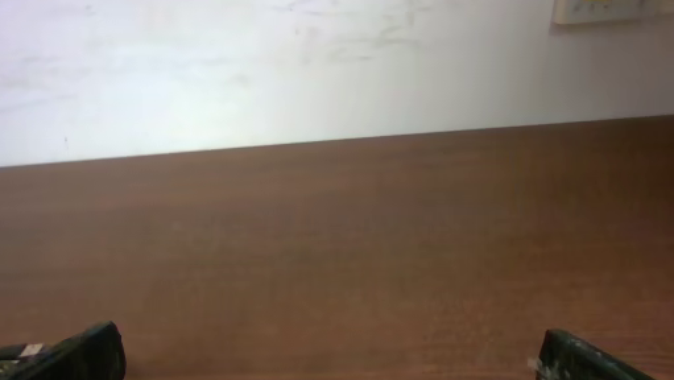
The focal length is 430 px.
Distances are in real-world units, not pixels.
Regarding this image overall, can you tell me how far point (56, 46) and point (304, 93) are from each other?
32.2cm

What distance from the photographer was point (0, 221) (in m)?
0.48

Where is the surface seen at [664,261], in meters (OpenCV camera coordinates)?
(0.277, 0.061, 0.360)

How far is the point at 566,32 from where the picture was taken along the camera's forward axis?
576mm

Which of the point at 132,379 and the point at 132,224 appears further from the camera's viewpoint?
the point at 132,224

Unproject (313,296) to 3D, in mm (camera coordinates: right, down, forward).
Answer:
(-19, 87, 349)

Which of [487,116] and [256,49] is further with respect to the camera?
[487,116]

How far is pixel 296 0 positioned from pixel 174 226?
0.31 m

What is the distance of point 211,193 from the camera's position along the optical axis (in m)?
0.51

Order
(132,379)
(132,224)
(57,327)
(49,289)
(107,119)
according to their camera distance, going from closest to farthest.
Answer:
(132,379)
(57,327)
(49,289)
(132,224)
(107,119)

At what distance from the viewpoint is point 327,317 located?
328 millimetres

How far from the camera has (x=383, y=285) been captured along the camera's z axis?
35.5 centimetres

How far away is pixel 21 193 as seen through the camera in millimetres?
541

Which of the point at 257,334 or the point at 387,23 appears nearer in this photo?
the point at 257,334

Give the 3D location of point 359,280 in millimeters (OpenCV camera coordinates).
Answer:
(19, 77, 362)

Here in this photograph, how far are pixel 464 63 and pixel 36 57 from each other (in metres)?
0.57

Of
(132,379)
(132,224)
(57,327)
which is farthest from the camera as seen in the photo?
(132,224)

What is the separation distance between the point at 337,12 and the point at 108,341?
0.53 metres

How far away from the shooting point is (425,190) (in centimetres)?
48.7

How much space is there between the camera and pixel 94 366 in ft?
0.27

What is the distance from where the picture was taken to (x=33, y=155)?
614 millimetres

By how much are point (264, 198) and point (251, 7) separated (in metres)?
0.24

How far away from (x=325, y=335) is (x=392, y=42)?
405 mm
